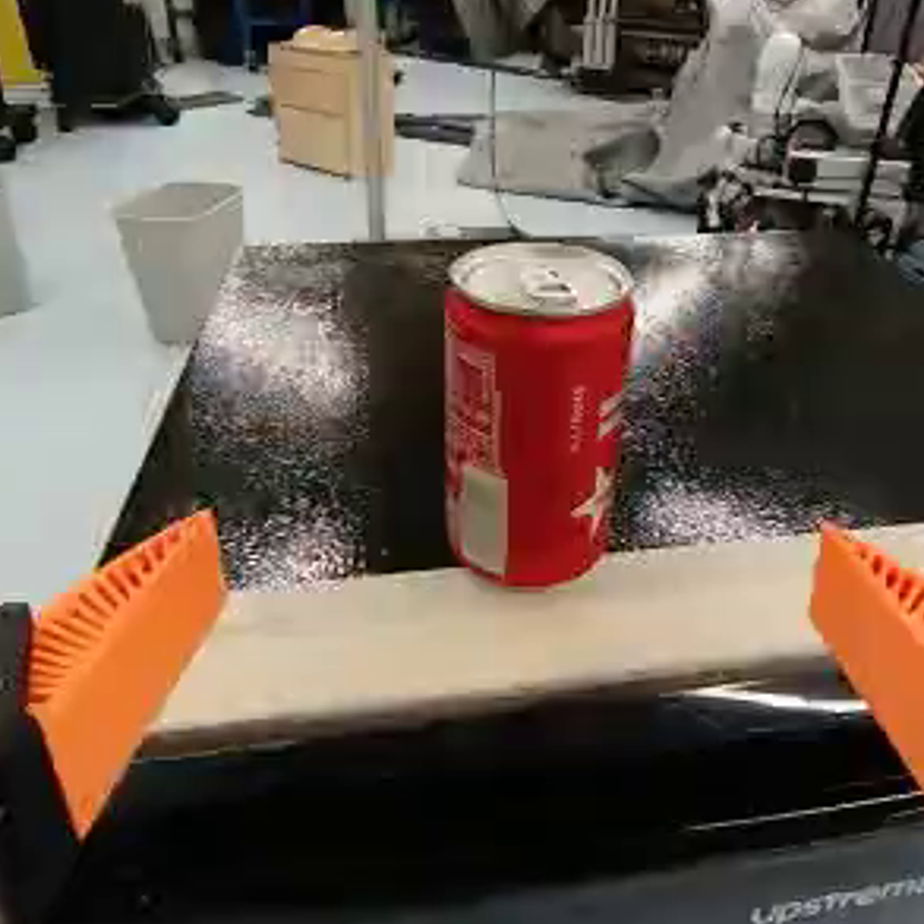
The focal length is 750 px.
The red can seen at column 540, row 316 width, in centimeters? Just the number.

5

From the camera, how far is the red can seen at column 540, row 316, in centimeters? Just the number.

20

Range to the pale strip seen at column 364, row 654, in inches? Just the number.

9

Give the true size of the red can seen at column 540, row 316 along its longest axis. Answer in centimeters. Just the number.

11

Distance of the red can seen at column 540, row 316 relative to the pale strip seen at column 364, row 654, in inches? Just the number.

5

